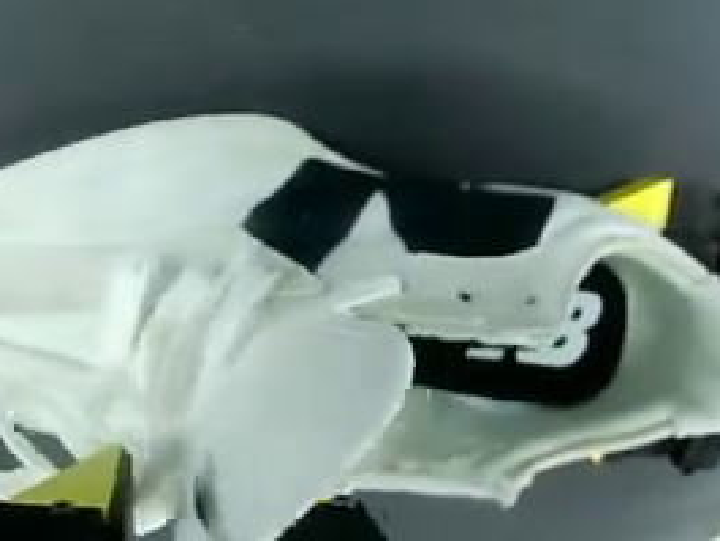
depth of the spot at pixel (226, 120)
18.1 centimetres
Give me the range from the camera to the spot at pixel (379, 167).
22.1 centimetres
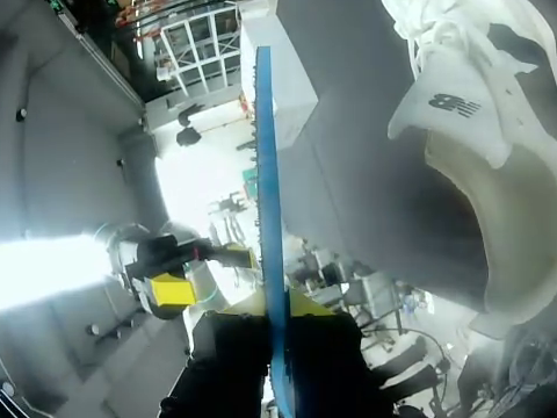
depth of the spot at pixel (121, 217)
367.5 centimetres
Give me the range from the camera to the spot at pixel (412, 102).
8.7 centimetres
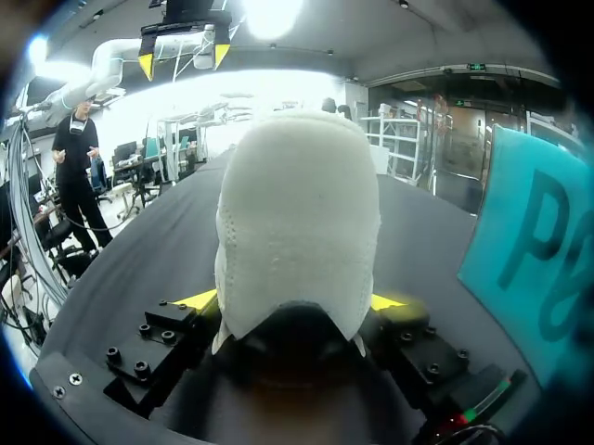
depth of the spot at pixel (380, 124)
377.8 centimetres
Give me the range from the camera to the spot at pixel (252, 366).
6.5 centimetres
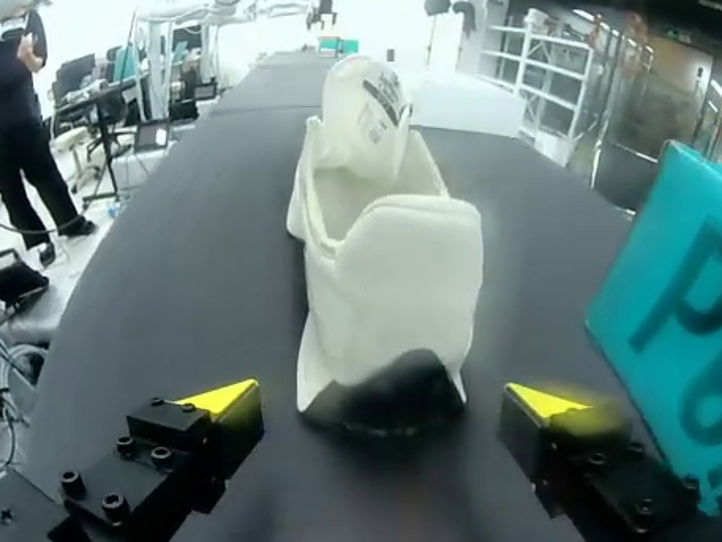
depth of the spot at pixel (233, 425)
8.6 centimetres
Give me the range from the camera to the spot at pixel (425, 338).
12.3 centimetres
